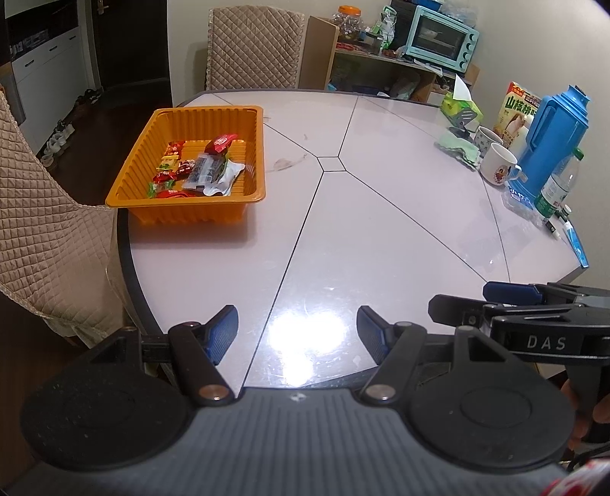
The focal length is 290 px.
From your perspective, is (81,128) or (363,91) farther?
(81,128)

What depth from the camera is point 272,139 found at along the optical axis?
548mm

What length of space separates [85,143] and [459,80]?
240.6 centimetres

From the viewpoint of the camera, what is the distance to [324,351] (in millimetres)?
302

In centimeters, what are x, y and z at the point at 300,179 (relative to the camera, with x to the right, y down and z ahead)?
(0.4, -10.5, 47.8)

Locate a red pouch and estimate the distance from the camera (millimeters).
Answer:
[219,143], 441 millimeters

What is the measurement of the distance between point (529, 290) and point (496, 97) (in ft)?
4.839

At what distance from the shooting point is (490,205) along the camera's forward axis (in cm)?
52.8

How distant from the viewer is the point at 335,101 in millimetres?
720

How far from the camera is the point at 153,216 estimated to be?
0.362m

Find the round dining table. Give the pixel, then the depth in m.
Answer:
(381, 229), 0.431 m

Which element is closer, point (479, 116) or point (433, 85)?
point (479, 116)

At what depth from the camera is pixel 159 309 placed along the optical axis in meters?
0.303

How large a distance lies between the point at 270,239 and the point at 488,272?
1.205ft

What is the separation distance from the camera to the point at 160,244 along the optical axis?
0.359 m

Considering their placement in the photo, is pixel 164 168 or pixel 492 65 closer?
pixel 164 168

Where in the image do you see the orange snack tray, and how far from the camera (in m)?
(130, 187), 0.354 m

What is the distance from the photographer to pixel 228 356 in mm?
283

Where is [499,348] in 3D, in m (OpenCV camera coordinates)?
(0.064, 0.034, 0.069)

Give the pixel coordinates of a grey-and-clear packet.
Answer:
[208, 173]

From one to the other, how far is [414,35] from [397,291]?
1.352m
